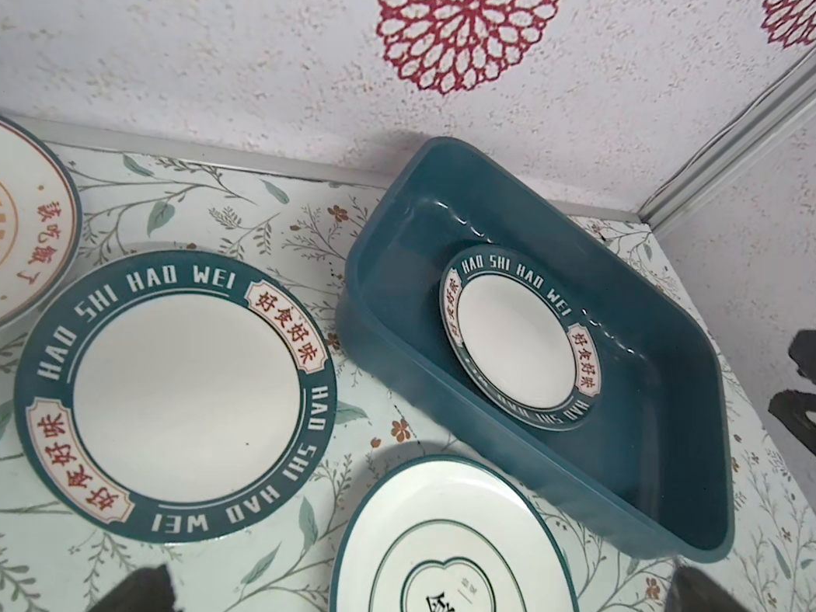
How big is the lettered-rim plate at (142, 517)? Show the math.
True size ≈ 17.6 cm
Edges: (175, 250), (175, 541)
Size in pixels = 541 − 250 = 291 px
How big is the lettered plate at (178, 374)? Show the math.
True size ≈ 17.6 cm
Edges: (175, 250), (175, 540)
Size in pixels = 540 − 250 = 290 px
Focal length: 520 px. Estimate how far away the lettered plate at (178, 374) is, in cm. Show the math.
Distance = focal length × true size ÷ size in pixels = 520 × 17.6 ÷ 290 = 31.6 cm
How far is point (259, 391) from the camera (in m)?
0.352
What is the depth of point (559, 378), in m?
0.479
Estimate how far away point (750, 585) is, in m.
0.477
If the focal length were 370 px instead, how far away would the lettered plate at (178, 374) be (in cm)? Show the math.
Distance = focal length × true size ÷ size in pixels = 370 × 17.6 ÷ 290 = 22.5 cm
